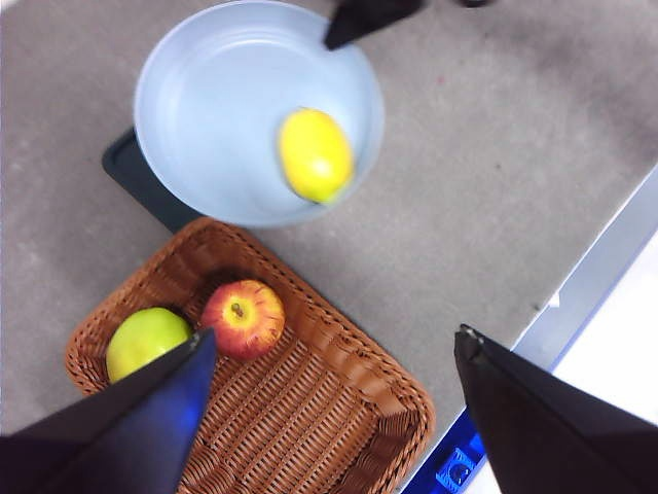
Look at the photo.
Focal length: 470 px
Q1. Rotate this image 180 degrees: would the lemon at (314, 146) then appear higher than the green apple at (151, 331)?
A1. no

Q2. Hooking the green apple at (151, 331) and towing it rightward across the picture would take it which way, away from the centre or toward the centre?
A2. toward the centre

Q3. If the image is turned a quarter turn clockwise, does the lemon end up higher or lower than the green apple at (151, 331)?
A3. lower

